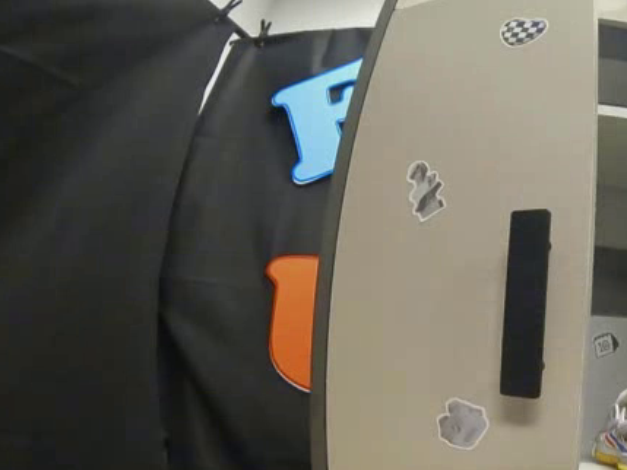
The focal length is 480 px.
Is the spot at (162, 334) located more distant from the camera compared to the spot at (464, 37)?
Yes.
Is the spot at (614, 73) located more distant from the camera compared to the spot at (227, 99)?
No.
Is the spot at (275, 48) located more distant from the camera compared to the spot at (566, 416)?
Yes.
In this picture, how far from the camera is the spot at (310, 91)? Spell it out.
One hundred eighteen centimetres.
